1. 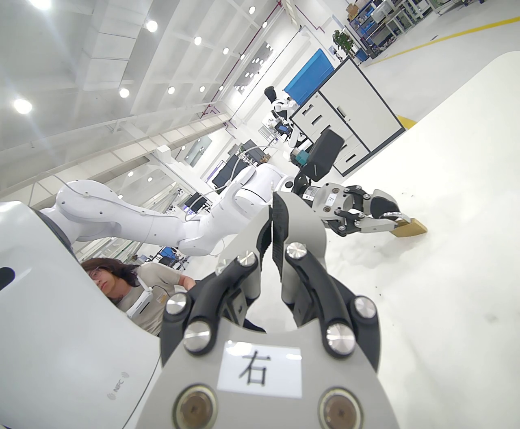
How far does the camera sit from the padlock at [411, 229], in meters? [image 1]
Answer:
0.27
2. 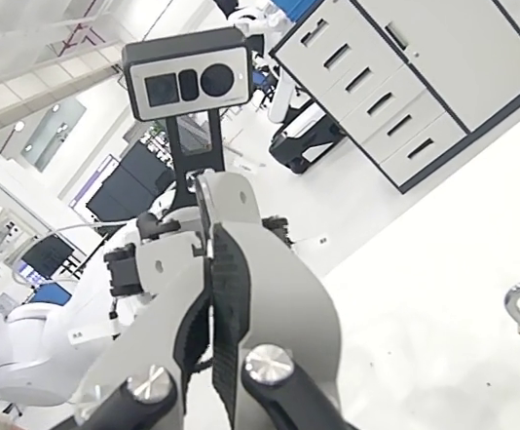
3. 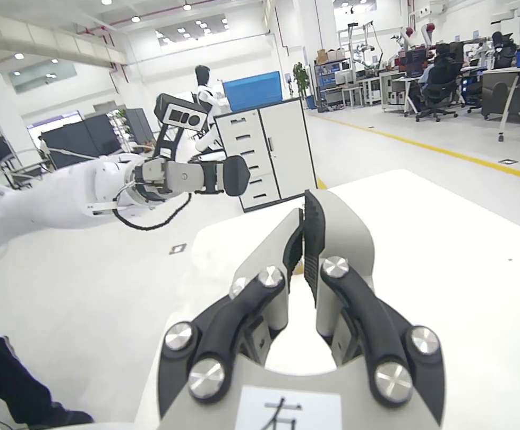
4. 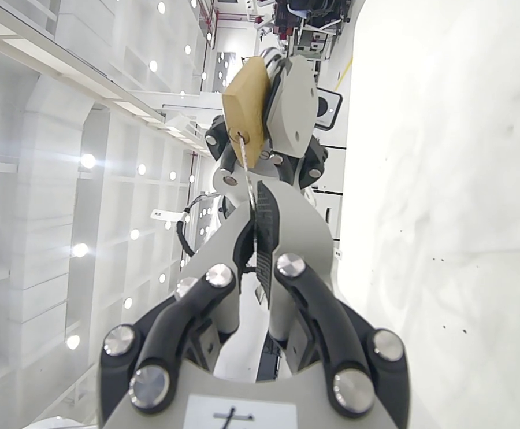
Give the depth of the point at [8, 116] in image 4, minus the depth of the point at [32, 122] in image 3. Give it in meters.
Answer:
-2.83
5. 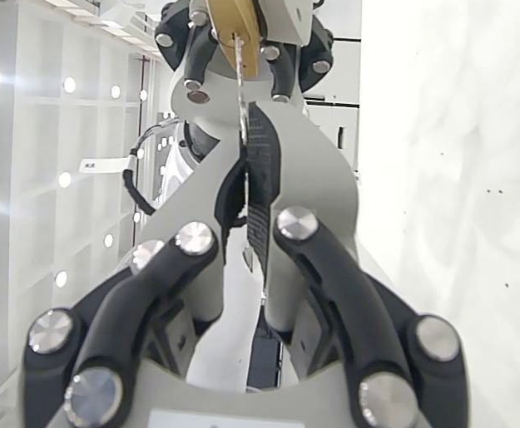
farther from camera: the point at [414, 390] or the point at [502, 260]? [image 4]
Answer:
point at [414, 390]
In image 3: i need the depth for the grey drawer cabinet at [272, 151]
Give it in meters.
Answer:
2.16
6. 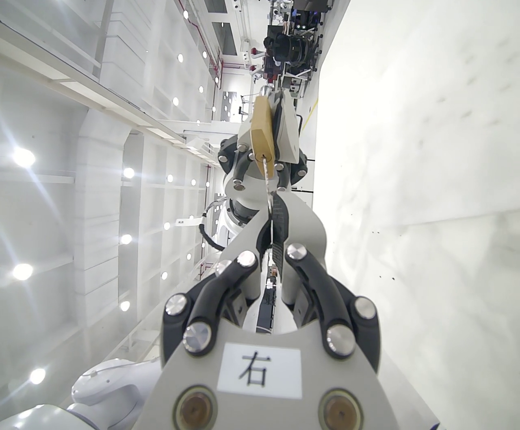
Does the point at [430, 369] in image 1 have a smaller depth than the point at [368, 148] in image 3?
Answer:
yes
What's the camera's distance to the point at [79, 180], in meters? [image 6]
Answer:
2.94
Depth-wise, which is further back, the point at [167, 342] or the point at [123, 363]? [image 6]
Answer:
point at [123, 363]
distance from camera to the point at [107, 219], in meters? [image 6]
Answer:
3.35
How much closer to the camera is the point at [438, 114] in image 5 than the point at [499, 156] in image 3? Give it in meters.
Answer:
1.48
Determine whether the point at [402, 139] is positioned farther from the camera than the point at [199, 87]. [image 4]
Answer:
no
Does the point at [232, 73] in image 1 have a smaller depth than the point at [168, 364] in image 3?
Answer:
no
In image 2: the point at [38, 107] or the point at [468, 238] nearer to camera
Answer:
point at [468, 238]
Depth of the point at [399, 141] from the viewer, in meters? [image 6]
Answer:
0.22
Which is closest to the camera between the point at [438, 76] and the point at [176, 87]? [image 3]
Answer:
point at [438, 76]
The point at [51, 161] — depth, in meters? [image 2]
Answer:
5.13
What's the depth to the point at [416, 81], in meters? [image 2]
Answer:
1.99
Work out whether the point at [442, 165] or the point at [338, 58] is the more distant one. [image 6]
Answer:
point at [338, 58]
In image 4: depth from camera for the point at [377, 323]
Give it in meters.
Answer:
0.41
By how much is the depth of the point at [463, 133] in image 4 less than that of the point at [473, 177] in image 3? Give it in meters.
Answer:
1.47
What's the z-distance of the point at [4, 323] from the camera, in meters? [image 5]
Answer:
4.20
